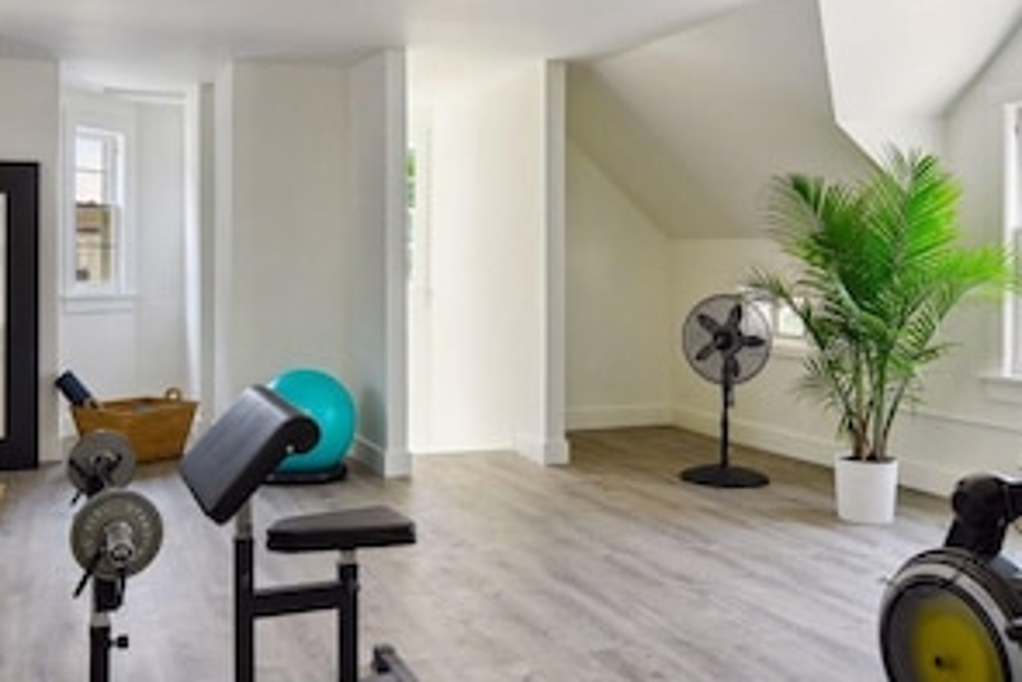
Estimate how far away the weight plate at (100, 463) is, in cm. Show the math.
Endpoints: (65, 463), (135, 463)
True span: about 19.8 cm
Apparent span = 135 - 65 = 70 px
Focal length: about 1060 px
Depth = focal length * true span / apparent span = 1060 * 19.8 / 70 = 299.8 cm
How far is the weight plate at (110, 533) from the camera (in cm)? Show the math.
Endpoints: (68, 533), (164, 533)
True span: about 24.6 cm
Apparent span = 164 - 68 = 96 px
Depth = focal length * true span / apparent span = 1060 * 24.6 / 96 = 271.6 cm
